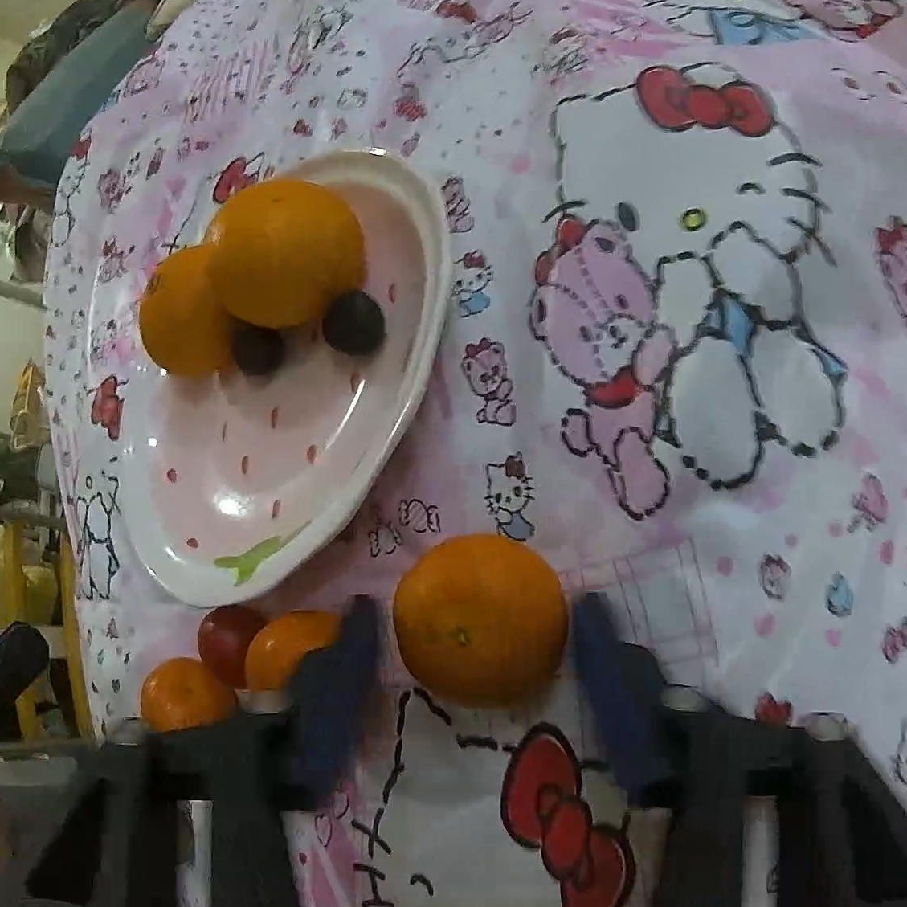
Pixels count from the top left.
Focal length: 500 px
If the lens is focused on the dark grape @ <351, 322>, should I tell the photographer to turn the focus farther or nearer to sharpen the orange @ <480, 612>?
nearer
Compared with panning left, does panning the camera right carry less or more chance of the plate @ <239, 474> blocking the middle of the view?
less
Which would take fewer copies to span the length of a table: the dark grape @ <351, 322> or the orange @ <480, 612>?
the orange
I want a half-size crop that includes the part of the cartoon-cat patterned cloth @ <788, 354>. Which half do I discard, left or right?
left
